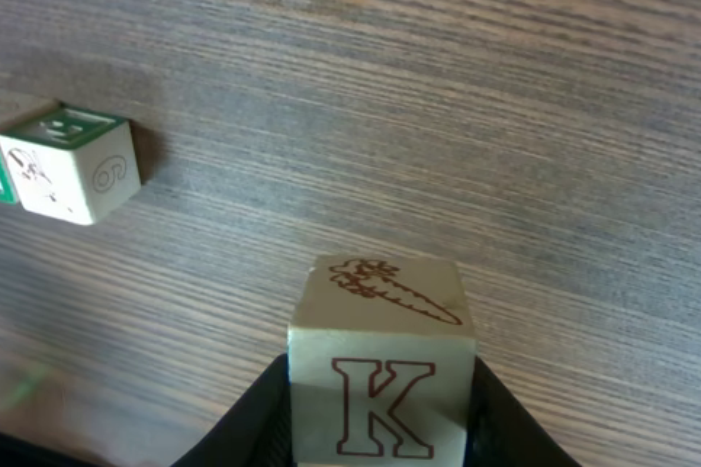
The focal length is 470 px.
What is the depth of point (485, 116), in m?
0.143
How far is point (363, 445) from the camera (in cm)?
8.3
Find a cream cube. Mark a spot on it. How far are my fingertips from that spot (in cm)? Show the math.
Where the fingertips would meet: at (379, 377), depth ≈ 9.5 cm
Cream cube: at (67, 148), depth ≈ 15.2 cm
Forward = object depth − fingertip depth = 15.2 − 9.5 = 5.7 cm
Right of the fingertips ≈ -10.1 cm
Down from the fingertips ≈ -5.3 cm
Distance = √(forward² + right² + down²) = √(5.7² + (-10.1)² + (-5.3)²) = 12.8 cm
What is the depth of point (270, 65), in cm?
15.1
